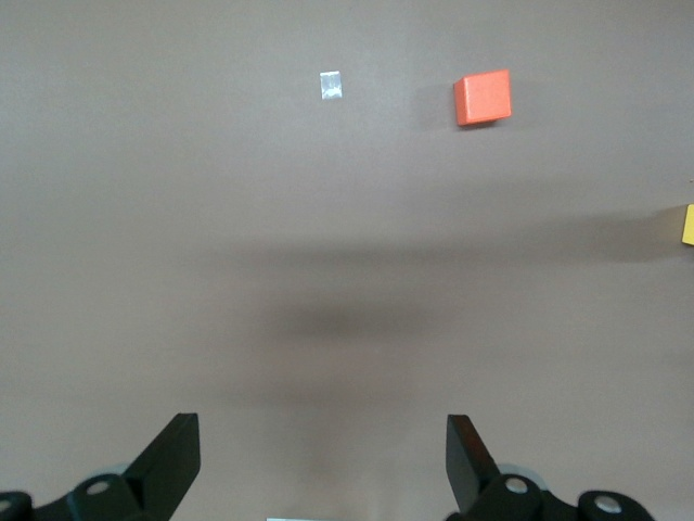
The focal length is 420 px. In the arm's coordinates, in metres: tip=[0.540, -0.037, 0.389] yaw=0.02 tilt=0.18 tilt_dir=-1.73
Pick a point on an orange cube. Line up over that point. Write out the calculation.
Orange cube: at (483, 94)
Where the gripper would land: (351, 231)
Offset right in the image ≈ 0.150 m
Offset up in the image ≈ 0.159 m
Image right, in the arm's axes = (cos(yaw), sin(yaw)) = (cos(0.02), sin(0.02)) = (1.000, 0.020)
Image up, in the arm's axes = (-sin(yaw), cos(yaw)) = (-0.020, 1.000)
Move = offset right · image right + offset up · image up = 0.150 · (1.000, 0.020) + 0.159 · (-0.020, 1.000) = (0.147, 0.162) m
New position = tip + move = (0.540, -0.037) + (0.147, 0.162) = (0.687, 0.125) m
Distance to move = √(0.147² + 0.162²) = 0.219 m
Lined up before moving (within 0.02 m)? 0.219 ≥ 0.02, so no
